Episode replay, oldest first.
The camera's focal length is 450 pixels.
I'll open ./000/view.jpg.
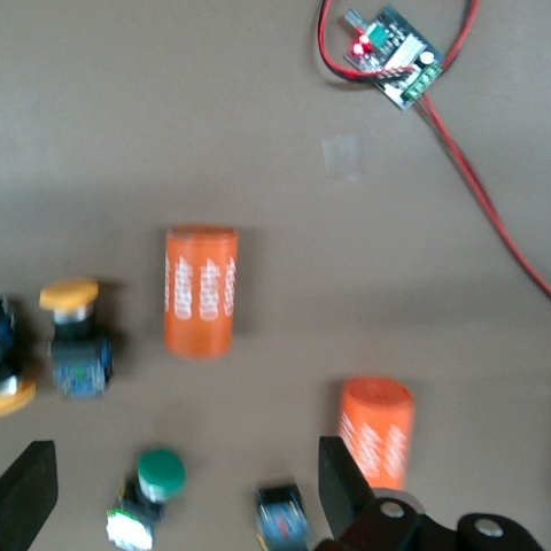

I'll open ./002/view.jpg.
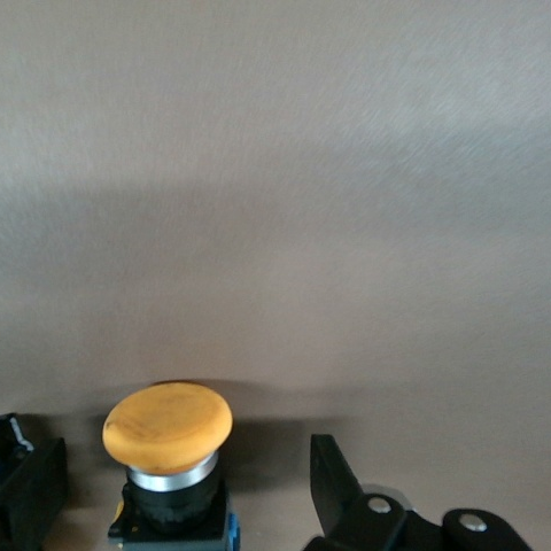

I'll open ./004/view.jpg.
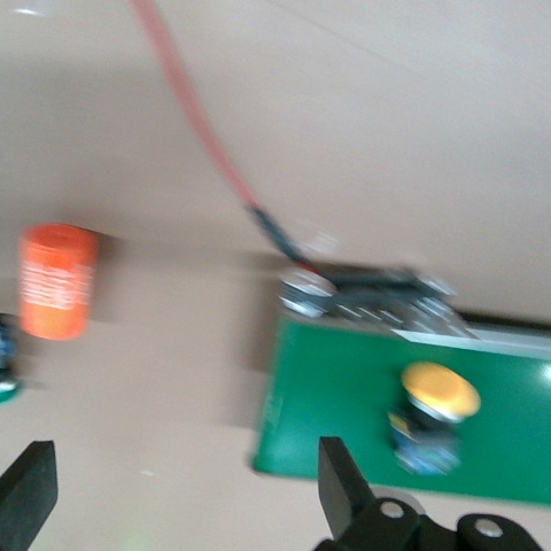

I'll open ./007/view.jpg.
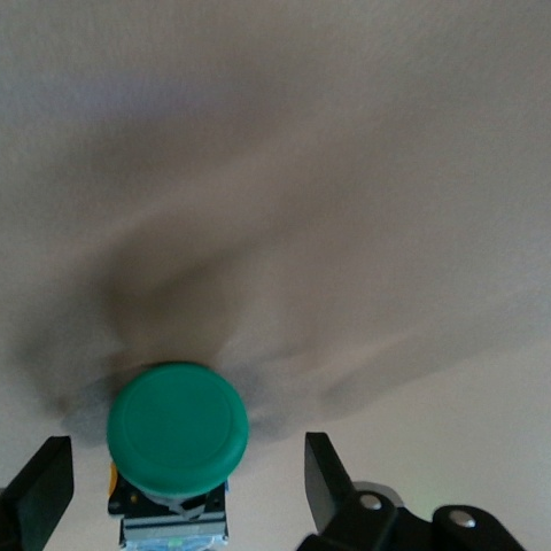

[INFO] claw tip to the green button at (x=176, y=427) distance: 5 centimetres
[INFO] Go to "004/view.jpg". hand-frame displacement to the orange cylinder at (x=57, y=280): Left 11 centimetres, up 5 centimetres, forward 16 centimetres
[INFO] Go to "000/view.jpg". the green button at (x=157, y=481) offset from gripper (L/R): Left 3 centimetres
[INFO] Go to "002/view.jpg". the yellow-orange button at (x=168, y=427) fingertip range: 4 centimetres
